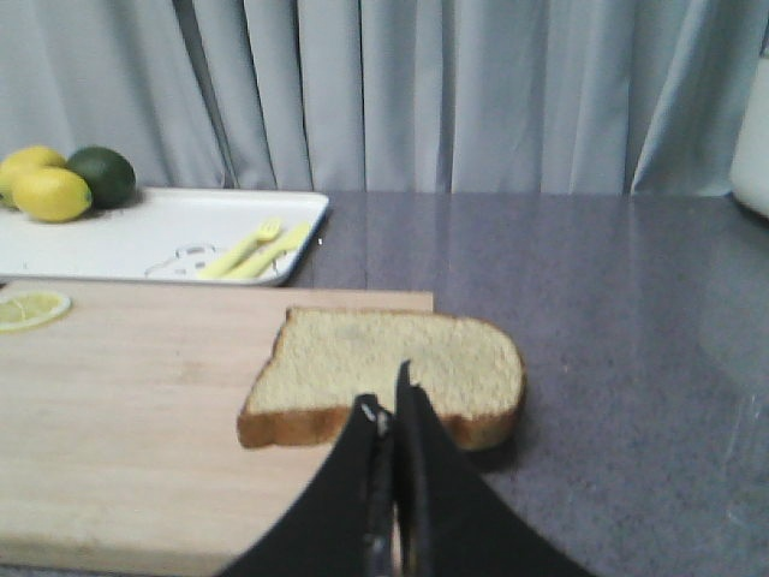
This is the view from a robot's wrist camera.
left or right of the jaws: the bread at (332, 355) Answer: left
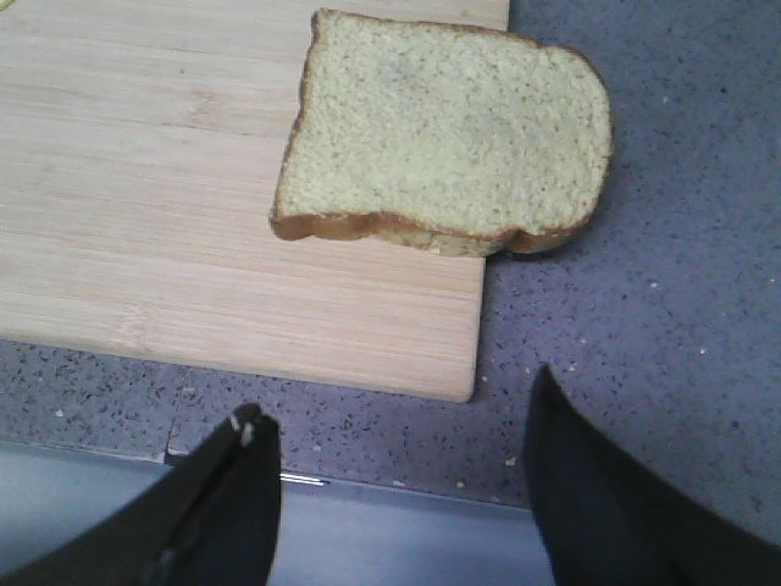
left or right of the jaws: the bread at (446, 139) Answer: right
